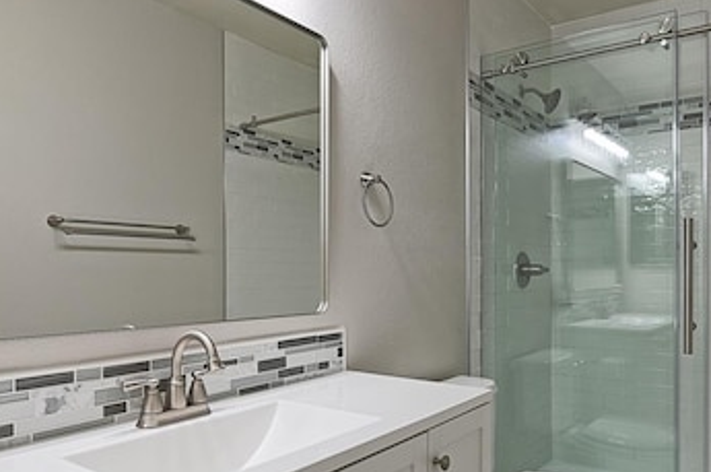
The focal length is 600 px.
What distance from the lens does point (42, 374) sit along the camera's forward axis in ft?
3.54

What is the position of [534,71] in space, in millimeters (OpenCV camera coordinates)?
(775, -699, 2555)

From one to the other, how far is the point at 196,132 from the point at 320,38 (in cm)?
51

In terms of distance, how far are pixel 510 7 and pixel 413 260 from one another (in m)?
1.45

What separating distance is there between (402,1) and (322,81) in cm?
59

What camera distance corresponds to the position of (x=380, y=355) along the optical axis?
1.85 meters

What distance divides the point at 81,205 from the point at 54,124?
0.50 ft

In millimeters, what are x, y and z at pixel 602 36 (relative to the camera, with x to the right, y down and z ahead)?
(993, -792, 2369)

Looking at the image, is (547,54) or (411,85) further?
(547,54)

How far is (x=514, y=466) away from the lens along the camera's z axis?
239 centimetres

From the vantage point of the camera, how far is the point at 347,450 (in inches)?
37.5

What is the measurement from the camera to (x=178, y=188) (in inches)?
54.5

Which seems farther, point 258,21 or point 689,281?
point 689,281

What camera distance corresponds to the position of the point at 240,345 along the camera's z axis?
1.41 metres

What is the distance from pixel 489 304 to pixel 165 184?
1531mm

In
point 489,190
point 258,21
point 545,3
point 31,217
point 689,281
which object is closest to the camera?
point 31,217

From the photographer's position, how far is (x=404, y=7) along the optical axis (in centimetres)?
211

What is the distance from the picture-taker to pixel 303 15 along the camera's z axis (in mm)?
1699

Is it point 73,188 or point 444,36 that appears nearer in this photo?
point 73,188

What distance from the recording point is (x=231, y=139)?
4.94 ft

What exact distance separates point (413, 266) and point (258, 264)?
692 mm

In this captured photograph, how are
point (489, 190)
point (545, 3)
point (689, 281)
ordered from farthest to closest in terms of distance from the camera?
point (545, 3)
point (489, 190)
point (689, 281)

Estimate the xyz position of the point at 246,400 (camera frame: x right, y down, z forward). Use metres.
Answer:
(-0.24, 0.37, 1.33)
